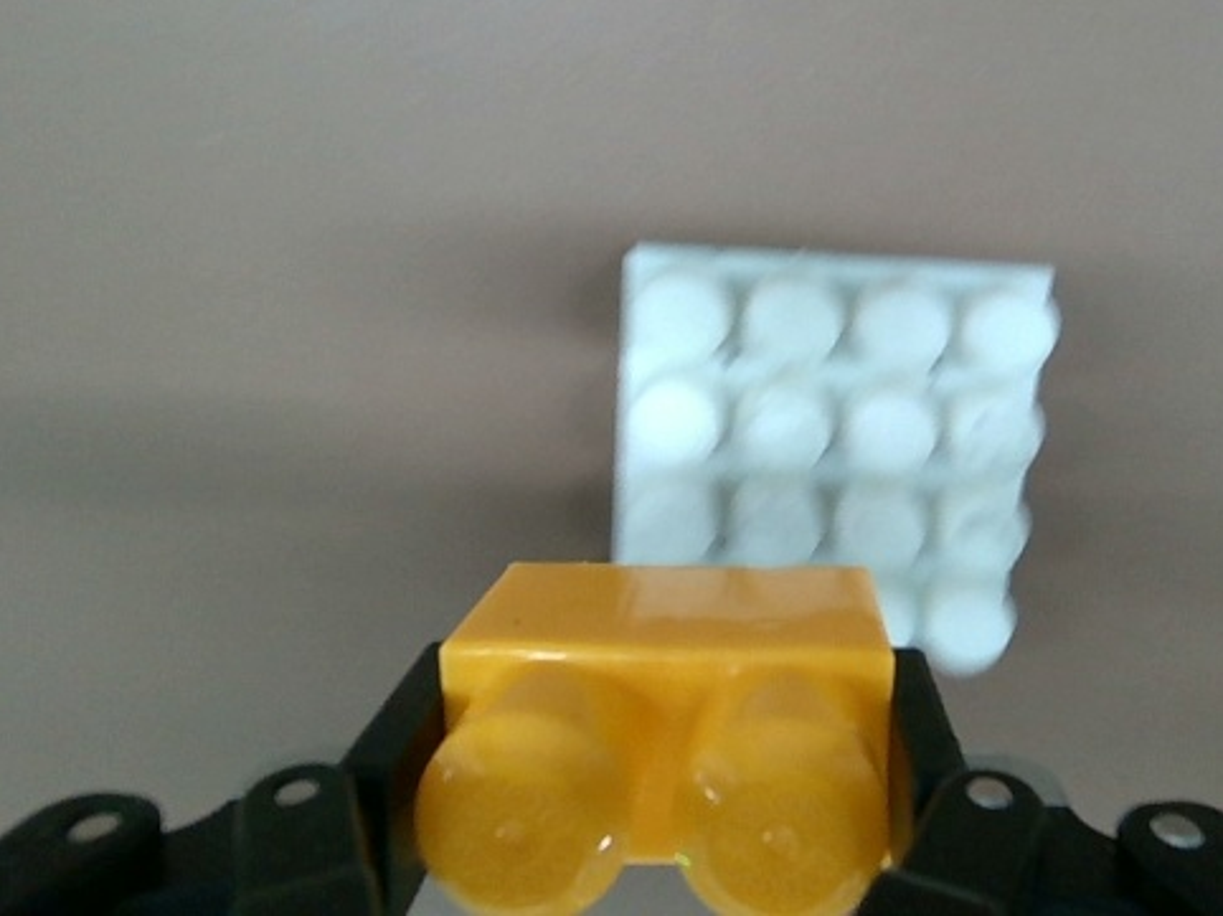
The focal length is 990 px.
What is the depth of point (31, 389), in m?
0.282
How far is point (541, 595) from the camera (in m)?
0.160
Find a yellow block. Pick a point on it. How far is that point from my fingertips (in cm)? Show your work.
Where the fingertips would meet: at (674, 689), depth ≈ 16.4 cm
Yellow block: at (691, 719), depth ≈ 13.9 cm
Forward = object depth − fingertip depth = 13.9 − 16.4 = -2.5 cm
Right of the fingertips ≈ 0.4 cm
Down from the fingertips ≈ -0.5 cm
Total distance = √(forward² + right² + down²) = √((-2.5)² + 0.4² + (-0.5)²) = 2.6 cm
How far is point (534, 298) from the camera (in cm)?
28.8
